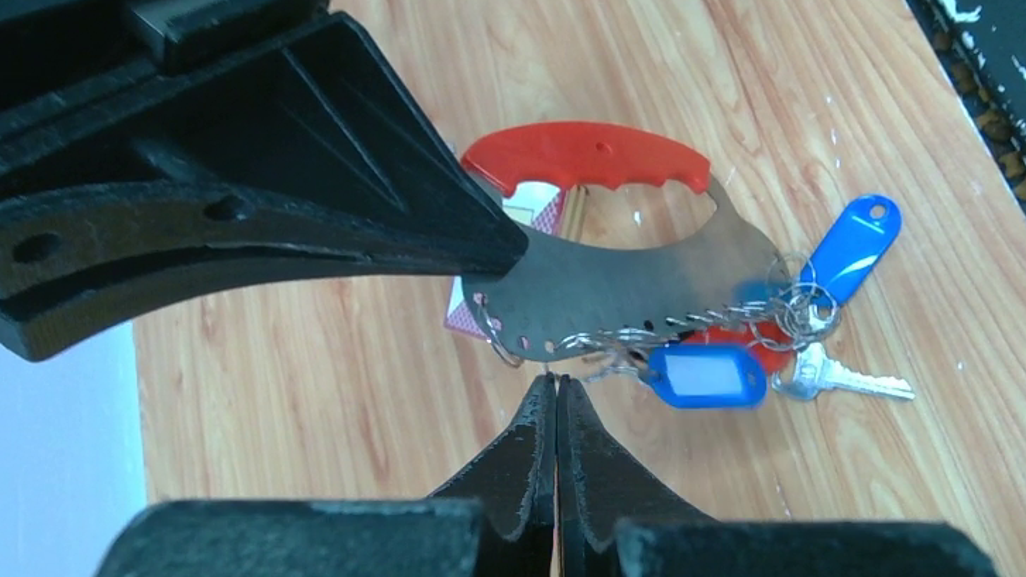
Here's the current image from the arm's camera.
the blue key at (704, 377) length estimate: 1.4 inches
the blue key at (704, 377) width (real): 0.7 inches
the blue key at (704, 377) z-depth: 6.6 inches
